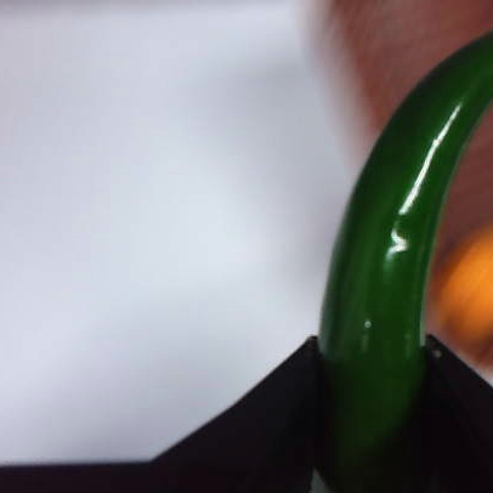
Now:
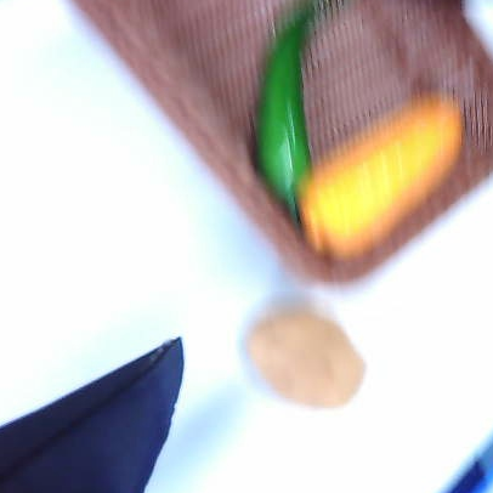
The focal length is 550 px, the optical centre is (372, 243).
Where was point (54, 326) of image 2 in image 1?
[161, 278]
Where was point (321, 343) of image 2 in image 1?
hidden
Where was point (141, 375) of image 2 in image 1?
on the gripper
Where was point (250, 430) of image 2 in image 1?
hidden
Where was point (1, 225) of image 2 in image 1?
[141, 171]
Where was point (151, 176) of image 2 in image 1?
[286, 169]
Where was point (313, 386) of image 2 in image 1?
hidden
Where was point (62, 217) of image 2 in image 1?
[198, 181]
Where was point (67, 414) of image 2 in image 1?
on the gripper
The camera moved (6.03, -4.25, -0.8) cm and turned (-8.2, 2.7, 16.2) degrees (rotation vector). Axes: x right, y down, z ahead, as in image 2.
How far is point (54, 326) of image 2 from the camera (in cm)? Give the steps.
Match in image 1: (161, 278)
Lens distortion: small
With the camera's turn undone = (161, 278) rotated by (8.2, -2.7, -16.2) degrees = (140, 262)
Disparity in x = 140 − 54 = 86 px
Pixels from centre = 140 − 372 = -232 px
Depth = (focal length × move right − pixels from centre × move ahead) ÷ disparity = (550 × 6.03 − (-232) × (-0.8)) ÷ 86 = (3316.5 − 185.6) ÷ 86 = 3130.9 ÷ 86 = 36.4 cm
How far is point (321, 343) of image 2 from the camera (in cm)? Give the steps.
Match in image 1: hidden, so can't triangulate
Depth ≈ 39.5 cm
